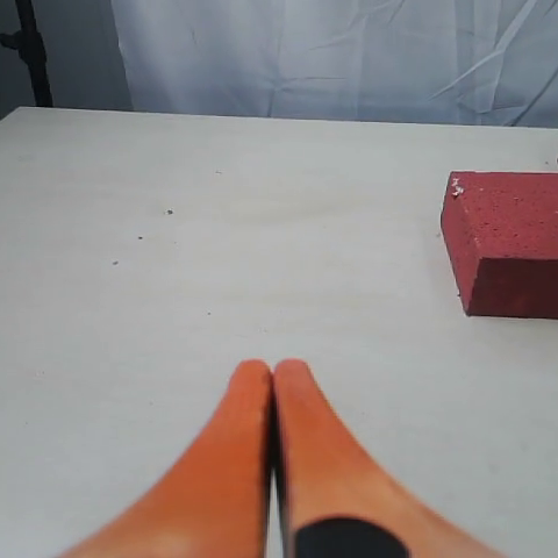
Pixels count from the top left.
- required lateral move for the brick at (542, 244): right
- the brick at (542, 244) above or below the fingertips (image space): above
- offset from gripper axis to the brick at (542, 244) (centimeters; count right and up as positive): 17.6, -5.3
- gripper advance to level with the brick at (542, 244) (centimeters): 24.8
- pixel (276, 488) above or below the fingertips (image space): below
